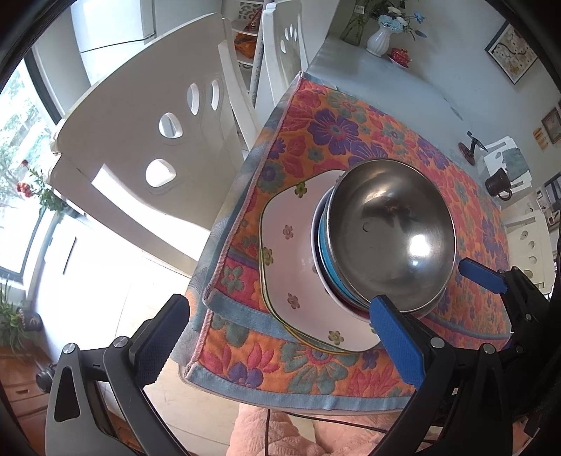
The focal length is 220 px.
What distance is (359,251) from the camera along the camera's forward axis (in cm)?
14.3

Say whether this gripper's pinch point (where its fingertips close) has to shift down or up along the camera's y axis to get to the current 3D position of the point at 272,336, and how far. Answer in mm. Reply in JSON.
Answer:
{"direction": "down", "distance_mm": 70}

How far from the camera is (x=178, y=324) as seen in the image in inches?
3.53

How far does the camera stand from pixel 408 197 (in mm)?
150

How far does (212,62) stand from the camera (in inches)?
9.50

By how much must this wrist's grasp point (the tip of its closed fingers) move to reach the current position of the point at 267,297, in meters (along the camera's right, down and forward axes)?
(-0.009, 0.017, 0.042)

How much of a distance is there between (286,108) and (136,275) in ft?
3.210

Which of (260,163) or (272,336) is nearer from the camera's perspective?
(272,336)

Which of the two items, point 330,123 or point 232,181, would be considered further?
point 232,181

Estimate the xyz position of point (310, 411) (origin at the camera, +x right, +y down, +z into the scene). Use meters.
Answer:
(0.036, 0.203, 0.185)

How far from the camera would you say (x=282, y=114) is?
31.8cm

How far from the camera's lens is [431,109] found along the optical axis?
1.712 ft

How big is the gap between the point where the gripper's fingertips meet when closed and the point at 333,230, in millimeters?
52

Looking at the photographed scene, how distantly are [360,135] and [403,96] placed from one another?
385 millimetres

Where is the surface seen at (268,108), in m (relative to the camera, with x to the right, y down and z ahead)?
(-0.049, -0.628, 0.935)

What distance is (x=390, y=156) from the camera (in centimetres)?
33.2

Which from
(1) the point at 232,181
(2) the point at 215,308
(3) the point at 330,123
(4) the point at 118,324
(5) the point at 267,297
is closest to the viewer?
(5) the point at 267,297

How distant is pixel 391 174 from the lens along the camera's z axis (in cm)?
14.7

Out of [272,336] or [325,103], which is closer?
[272,336]

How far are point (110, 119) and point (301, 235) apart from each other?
226 mm

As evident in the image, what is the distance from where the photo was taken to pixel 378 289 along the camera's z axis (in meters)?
0.134

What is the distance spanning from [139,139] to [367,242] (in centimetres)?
23.7

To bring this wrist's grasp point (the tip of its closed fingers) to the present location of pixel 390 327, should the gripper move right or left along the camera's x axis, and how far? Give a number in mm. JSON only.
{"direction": "right", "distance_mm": 53}

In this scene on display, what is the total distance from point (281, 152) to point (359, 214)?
172 mm

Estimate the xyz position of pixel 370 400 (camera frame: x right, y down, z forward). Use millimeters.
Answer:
(117, 209, 195)

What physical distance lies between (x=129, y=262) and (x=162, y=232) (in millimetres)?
882

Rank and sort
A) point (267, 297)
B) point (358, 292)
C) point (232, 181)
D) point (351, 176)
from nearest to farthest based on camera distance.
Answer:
point (358, 292), point (351, 176), point (267, 297), point (232, 181)
